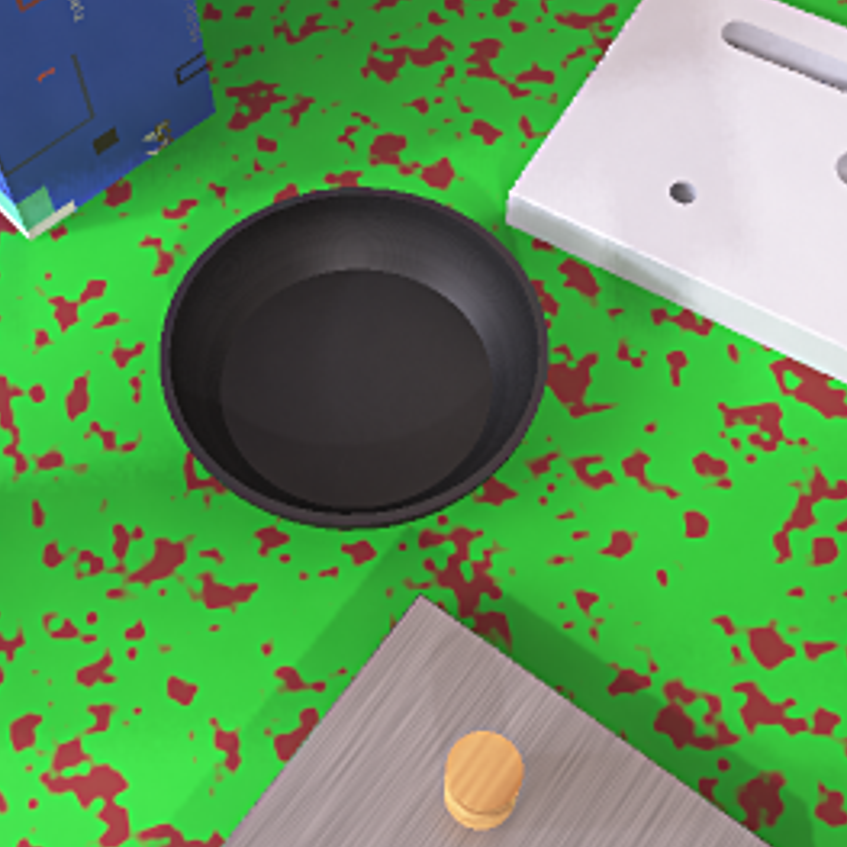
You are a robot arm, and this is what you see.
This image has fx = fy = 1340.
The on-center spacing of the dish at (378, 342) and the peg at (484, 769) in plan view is 8.3 cm.
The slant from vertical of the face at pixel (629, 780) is 90°.
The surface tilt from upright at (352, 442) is 90°.
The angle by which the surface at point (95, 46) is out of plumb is 0°.
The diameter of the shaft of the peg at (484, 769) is 1.2 cm.
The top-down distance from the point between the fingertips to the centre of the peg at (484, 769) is 2.8 cm.
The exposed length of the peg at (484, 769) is 1.6 cm.
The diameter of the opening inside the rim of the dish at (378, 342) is 6.9 cm.
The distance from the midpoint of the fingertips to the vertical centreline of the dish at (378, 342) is 10.3 cm.
